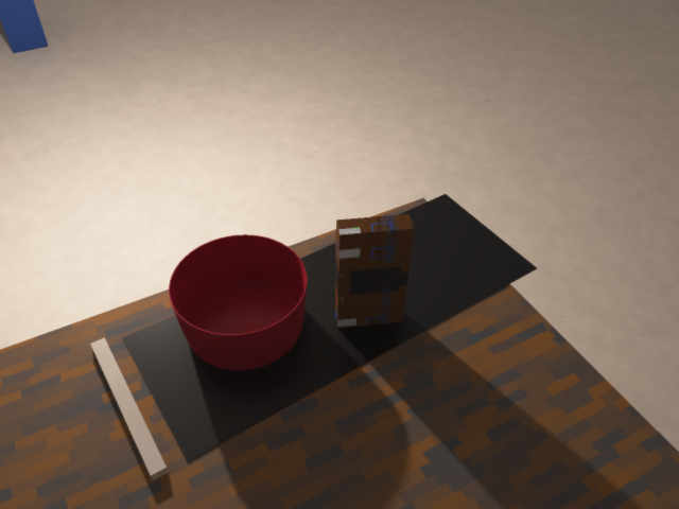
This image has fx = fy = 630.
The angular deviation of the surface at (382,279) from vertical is 0 degrees.
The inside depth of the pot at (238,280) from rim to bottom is 8 cm.
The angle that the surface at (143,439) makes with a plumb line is 90 degrees.
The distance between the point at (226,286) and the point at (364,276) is 24 cm.
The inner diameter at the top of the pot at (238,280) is 18 cm.
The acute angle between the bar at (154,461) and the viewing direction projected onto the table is 34 degrees.
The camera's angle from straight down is 46 degrees.
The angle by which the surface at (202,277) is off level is 83 degrees.
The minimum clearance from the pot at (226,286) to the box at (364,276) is 4 cm.
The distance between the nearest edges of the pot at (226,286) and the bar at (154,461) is 9 cm.
